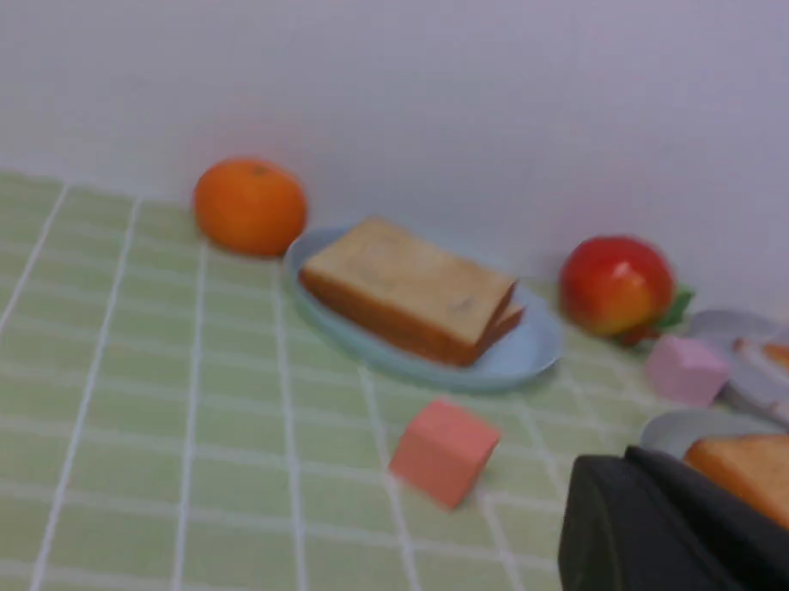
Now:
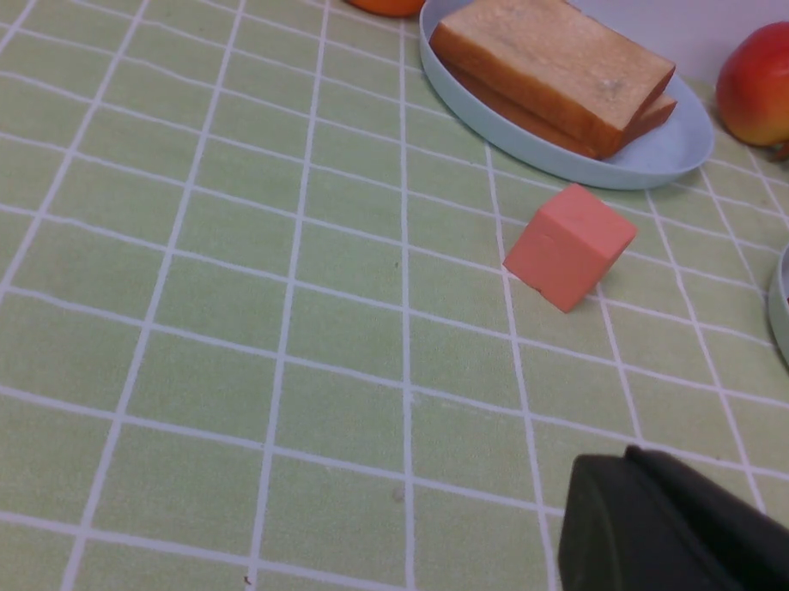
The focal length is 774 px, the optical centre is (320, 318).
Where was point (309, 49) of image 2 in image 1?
[187, 295]
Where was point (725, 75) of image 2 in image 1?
[562, 280]
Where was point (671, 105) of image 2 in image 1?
[520, 310]
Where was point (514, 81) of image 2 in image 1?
[378, 305]
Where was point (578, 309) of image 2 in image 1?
[463, 506]
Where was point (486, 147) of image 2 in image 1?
[358, 367]
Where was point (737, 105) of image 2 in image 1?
[579, 304]
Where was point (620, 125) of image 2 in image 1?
[474, 337]
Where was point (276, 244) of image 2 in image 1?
[166, 478]
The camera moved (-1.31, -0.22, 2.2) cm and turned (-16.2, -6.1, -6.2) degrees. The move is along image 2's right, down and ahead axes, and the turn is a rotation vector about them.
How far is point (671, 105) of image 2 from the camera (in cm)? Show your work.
Same point in image 1: (520, 310)
Lens distortion: small
Corrected for the turn = (520, 310) rotated by (16.2, 6.1, 6.2) degrees = (634, 109)
Shift in x = 634 - 671 = -37 px
Pixels from centre = 634 - 320 = 314 px
Depth = (focal length * move right - pixels from centre * move ahead) / shift = (774 * (-1.31) - 314 * 2.2) / (-37) = (-1013.94 - 690.8) / (-37) = -1704.74 / (-37) = 46.1 cm
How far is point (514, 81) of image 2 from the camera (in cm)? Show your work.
Same point in image 1: (378, 305)
Lens distortion: small
Corrected for the turn = (378, 305) rotated by (16.2, 6.1, 6.2) degrees = (480, 89)
Shift in x = 480 - 514 = -34 px
Pixels from centre = 480 - 320 = 160 px
Depth = (focal length * move right - pixels from centre * move ahead) / shift = (774 * (-1.31) - 160 * 2.2) / (-34) = (-1013.94 - 352) / (-34) = -1365.94 / (-34) = 40.2 cm
